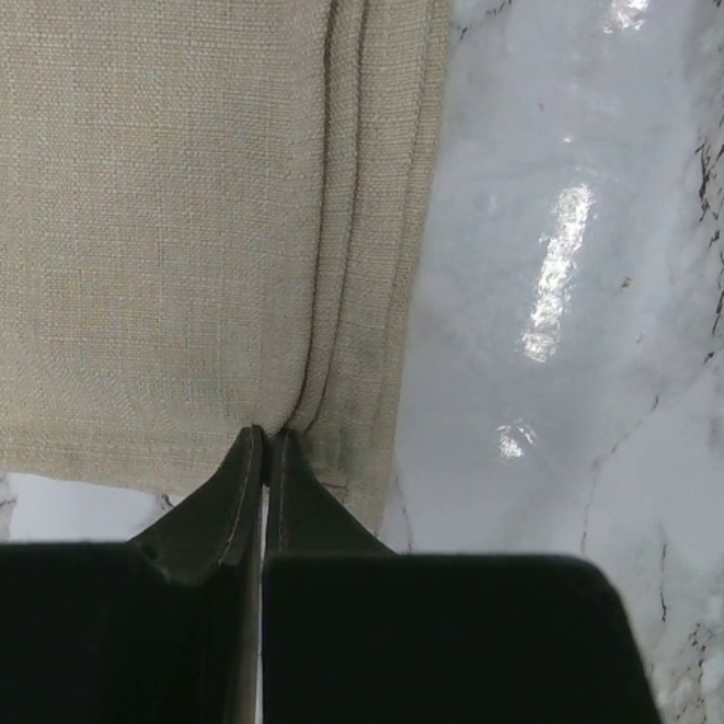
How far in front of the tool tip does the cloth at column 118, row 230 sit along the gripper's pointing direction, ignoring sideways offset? 3 cm.
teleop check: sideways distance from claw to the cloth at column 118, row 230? 4 cm to the left.
